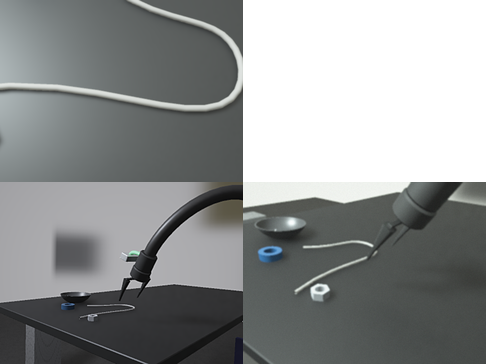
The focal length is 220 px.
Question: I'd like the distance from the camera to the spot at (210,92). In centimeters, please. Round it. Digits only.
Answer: 25

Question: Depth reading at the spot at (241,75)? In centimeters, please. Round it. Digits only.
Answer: 25

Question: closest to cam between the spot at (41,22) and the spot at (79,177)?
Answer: spot at (79,177)

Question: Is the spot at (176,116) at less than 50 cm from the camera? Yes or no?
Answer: yes

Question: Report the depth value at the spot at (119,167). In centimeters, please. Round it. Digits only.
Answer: 21

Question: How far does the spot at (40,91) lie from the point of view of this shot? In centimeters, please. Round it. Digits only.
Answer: 23

